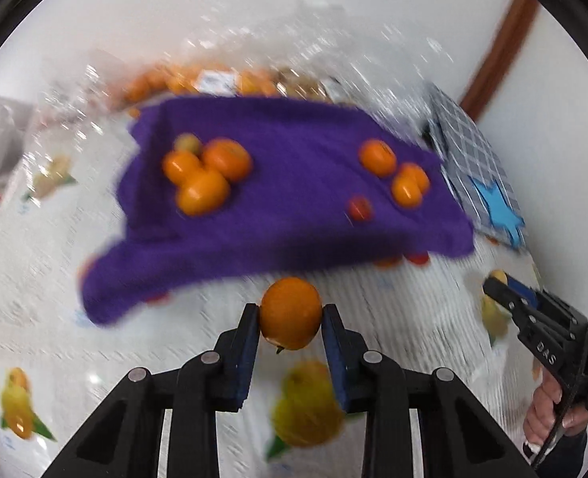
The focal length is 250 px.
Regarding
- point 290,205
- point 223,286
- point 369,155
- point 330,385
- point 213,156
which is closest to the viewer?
point 330,385

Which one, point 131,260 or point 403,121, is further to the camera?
point 403,121

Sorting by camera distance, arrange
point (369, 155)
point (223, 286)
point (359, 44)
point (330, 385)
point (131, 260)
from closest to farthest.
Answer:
point (131, 260) < point (330, 385) < point (223, 286) < point (369, 155) < point (359, 44)

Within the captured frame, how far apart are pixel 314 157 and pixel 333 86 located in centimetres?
16.0

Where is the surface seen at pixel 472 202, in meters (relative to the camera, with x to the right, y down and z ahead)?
(0.263, -0.056, 0.291)

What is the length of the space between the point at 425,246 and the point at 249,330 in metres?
0.203

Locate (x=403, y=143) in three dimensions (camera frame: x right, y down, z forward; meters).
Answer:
(0.154, -0.135, 0.305)

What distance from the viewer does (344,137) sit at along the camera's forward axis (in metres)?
0.305

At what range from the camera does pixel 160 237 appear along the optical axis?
0.146 meters

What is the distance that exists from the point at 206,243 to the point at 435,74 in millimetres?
658

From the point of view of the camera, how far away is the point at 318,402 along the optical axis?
13.6 cm

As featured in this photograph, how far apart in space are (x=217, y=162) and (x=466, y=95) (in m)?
0.712

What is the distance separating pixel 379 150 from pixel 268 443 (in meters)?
0.288

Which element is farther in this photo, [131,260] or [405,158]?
[405,158]

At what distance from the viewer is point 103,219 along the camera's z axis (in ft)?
0.549

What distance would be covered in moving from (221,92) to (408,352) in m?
0.380

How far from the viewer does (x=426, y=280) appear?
218 millimetres

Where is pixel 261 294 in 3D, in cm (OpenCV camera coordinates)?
(-2.3, 4.0, 17.3)

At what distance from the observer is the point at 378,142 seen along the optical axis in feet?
0.846

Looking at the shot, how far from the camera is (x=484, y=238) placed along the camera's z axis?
0.942 feet

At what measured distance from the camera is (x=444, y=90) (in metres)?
0.483

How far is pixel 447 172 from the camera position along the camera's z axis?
1.032 feet

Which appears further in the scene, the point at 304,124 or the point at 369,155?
the point at 304,124
